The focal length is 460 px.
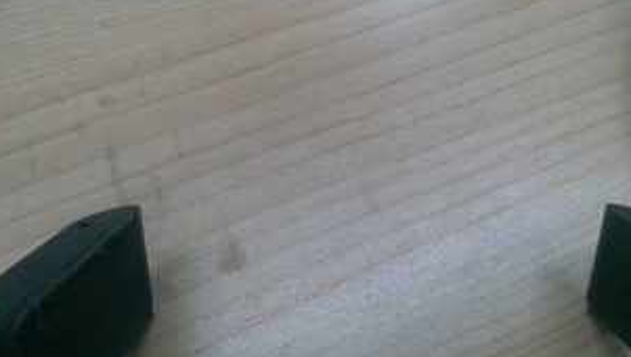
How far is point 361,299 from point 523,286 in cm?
3.6

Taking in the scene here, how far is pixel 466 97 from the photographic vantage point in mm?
123

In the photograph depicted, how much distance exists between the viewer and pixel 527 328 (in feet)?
0.31

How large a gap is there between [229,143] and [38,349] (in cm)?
6.9

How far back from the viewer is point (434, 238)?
10.5 centimetres

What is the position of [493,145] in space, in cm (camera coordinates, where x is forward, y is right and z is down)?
(11.6, 4.6, -0.8)

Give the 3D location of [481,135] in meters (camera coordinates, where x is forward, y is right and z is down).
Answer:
(0.118, 0.043, -0.011)

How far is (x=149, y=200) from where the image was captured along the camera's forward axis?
11.0 cm

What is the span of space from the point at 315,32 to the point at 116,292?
0.302 feet

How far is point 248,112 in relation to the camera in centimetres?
12.2

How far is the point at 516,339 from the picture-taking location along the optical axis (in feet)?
0.31

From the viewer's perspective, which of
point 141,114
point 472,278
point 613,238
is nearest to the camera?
point 613,238

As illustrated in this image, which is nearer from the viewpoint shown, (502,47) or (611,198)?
(611,198)

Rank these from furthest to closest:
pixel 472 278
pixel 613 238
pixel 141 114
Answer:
pixel 141 114 > pixel 472 278 > pixel 613 238

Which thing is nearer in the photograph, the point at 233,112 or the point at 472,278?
the point at 472,278

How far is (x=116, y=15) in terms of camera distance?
0.14 m

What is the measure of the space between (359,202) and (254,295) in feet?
0.11

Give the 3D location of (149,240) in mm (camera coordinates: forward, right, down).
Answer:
(106, -39, 14)

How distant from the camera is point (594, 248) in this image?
103 mm

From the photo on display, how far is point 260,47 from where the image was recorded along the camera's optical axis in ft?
0.43

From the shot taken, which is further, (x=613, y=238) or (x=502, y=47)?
(x=502, y=47)

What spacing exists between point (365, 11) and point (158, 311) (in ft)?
0.33
